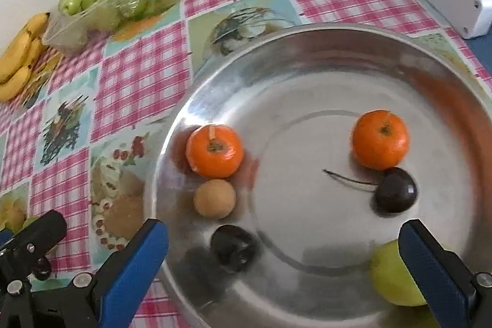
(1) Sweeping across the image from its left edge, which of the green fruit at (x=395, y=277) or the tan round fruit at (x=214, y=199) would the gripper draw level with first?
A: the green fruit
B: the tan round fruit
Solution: B
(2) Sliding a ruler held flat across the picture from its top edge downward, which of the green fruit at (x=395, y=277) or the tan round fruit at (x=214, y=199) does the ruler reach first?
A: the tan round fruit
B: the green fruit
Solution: A
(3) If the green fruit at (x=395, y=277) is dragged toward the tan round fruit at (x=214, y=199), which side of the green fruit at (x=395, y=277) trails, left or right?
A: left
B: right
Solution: B
